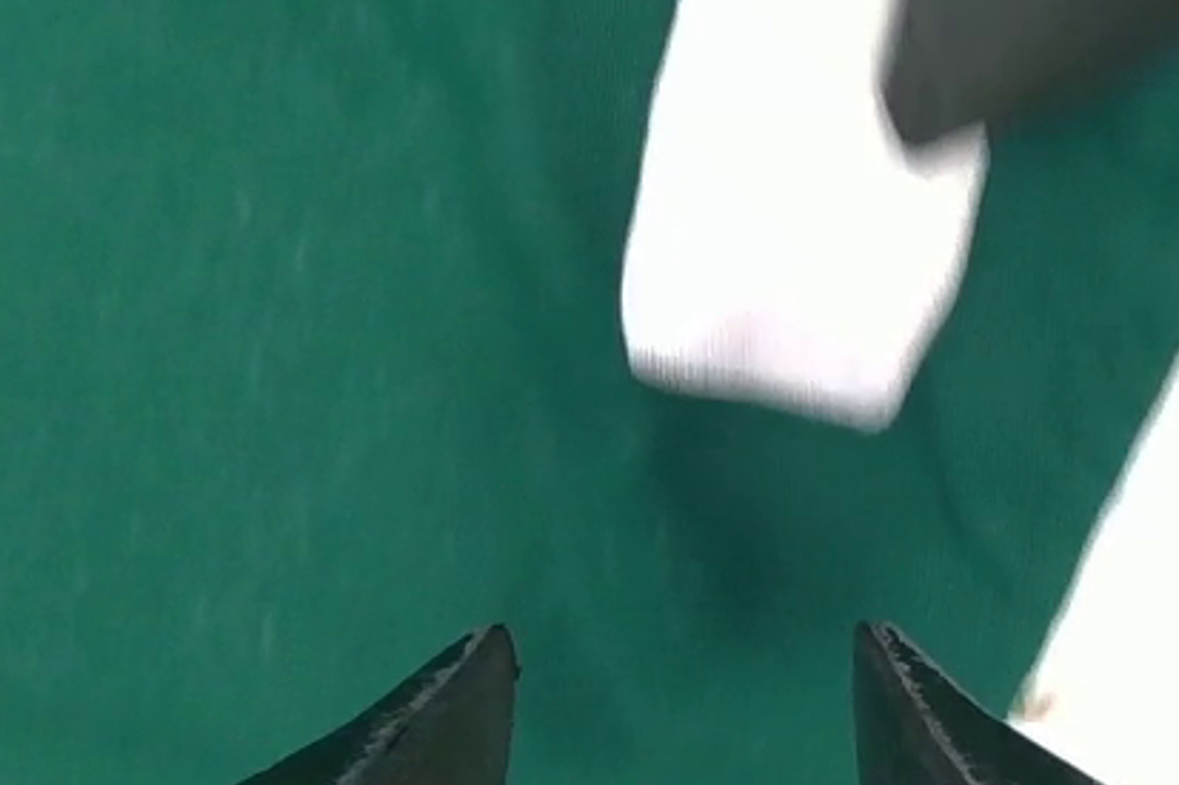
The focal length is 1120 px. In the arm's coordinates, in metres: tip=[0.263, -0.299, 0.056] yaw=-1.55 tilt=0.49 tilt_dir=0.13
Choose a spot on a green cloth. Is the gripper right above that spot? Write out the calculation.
Green cloth: pixel (224, 383)
Going straight down, the gripper lands at: (707, 525)
Gap right in the picture ≈ -0.078 m
Gap up in the picture ≈ 0.024 m
Picture right, in the arm's axes = (cos(yaw), sin(yaw)) = (cos(-1.55), sin(-1.55)) = (0.021, -1.000)
Picture up, in the arm's axes = (-sin(yaw), cos(yaw)) = (1.000, 0.021)
Move = gap right × picture right + gap up × picture up = -0.078 × (0.021, -1.000) + 0.024 × (1.000, 0.021) = (0.022, 0.079) m
New position = tip + move = (0.263, -0.299) + (0.022, 0.079) = (0.285, -0.220) m
Length of the move = √(0.022² + 0.079²) = 0.082 m
Lined up (within 0.02 m)? 0.082 ≥ 0.02, so no
